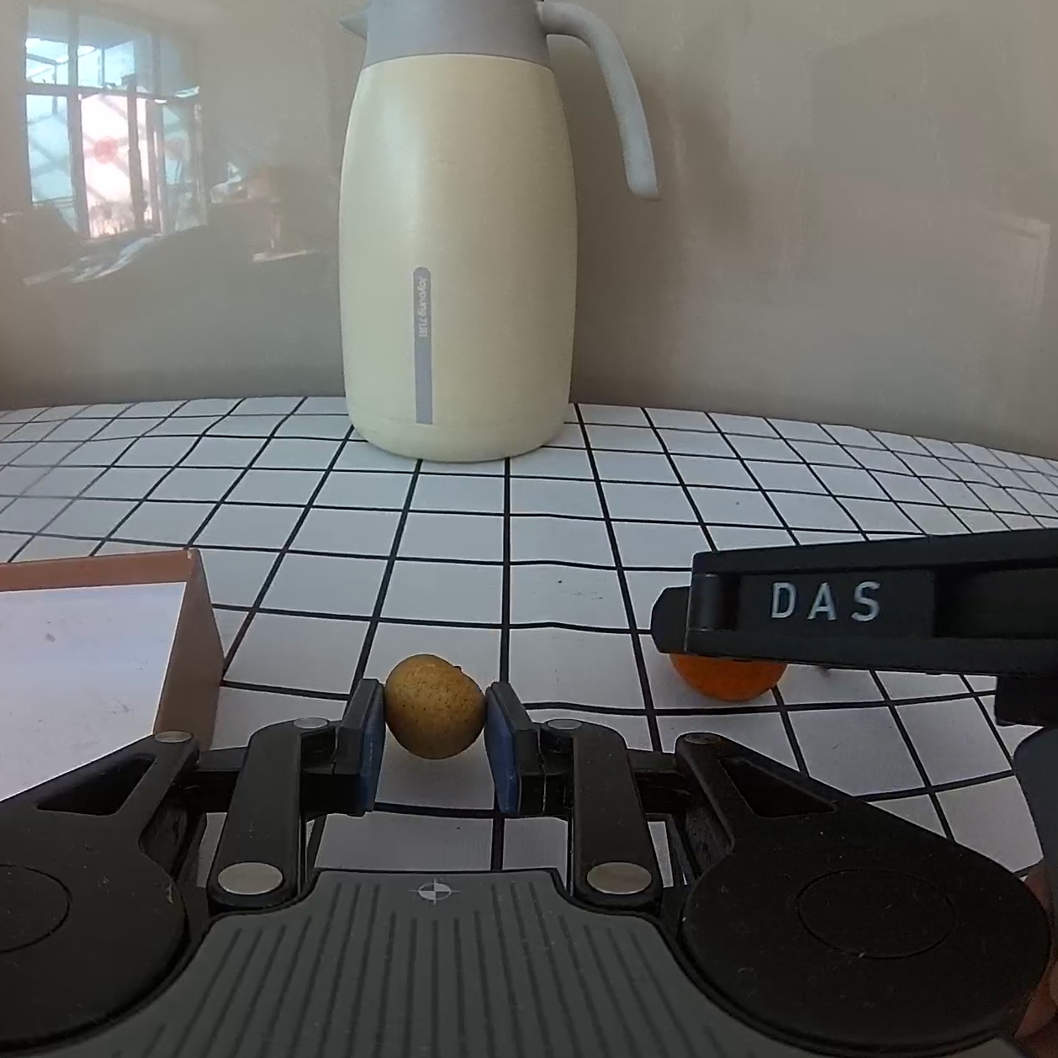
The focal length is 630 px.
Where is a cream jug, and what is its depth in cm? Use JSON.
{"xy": [457, 243], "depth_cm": 27.4}
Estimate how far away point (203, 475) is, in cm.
33.0
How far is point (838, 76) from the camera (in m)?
0.284
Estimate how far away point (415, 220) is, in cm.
27.1
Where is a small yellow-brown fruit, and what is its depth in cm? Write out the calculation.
Pixel: (434, 706)
Opposite edges: (435, 655), (435, 760)
Apparent size = 760 - 655 = 105 px
True size ≈ 2.4 cm
Depth = focal length × true size / apparent size = 630 × 2.4 / 105 = 14.4 cm
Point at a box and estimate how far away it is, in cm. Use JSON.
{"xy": [197, 638], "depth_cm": 17.3}
